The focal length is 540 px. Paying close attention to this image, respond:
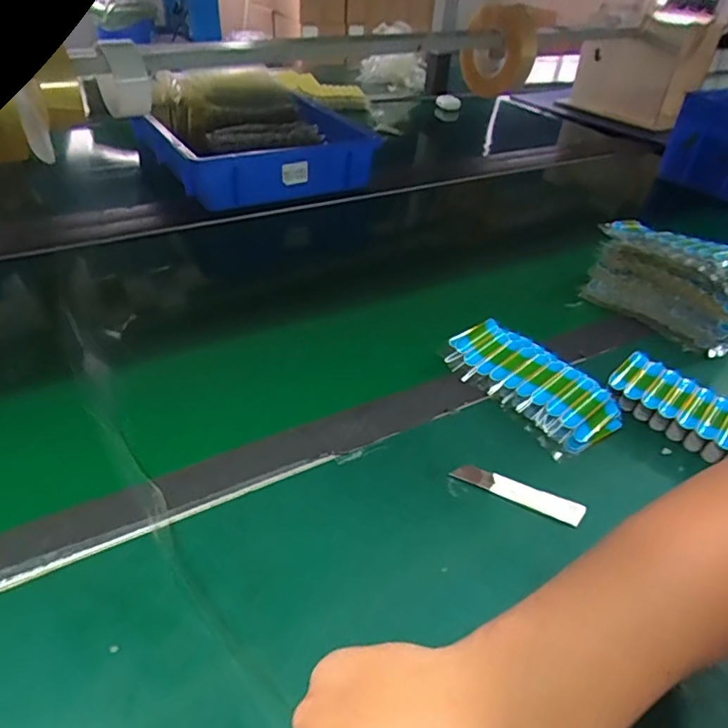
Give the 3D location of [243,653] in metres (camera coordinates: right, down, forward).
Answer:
(-0.070, 0.169, 0.316)

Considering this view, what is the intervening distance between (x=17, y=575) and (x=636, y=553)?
359mm

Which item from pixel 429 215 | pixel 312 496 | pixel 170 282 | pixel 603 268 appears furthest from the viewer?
pixel 429 215

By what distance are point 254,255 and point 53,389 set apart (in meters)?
0.383

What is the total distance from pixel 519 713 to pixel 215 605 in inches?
7.95

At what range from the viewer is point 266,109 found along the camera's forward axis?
918 mm

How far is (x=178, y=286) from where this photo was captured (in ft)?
2.759

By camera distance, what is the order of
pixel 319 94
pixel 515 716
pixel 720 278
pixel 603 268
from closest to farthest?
pixel 515 716
pixel 720 278
pixel 603 268
pixel 319 94

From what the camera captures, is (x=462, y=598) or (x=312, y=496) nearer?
(x=462, y=598)

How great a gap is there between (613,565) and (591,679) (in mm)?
55

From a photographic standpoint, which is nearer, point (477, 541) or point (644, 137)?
point (477, 541)

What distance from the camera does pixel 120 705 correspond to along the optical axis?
0.292 m

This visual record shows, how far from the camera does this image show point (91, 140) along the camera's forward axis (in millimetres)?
1092

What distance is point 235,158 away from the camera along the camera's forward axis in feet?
2.309

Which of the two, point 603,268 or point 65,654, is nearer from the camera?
point 65,654

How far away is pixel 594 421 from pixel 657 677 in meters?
0.304

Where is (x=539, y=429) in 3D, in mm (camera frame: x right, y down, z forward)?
(152, 56, 466)

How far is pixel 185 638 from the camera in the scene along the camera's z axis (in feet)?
1.046

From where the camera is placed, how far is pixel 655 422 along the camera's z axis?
48.9 centimetres

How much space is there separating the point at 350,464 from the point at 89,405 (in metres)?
0.288

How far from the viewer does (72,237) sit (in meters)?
0.691

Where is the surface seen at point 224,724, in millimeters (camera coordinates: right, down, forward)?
(-75, 193, 289)

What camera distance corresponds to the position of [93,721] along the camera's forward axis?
285mm
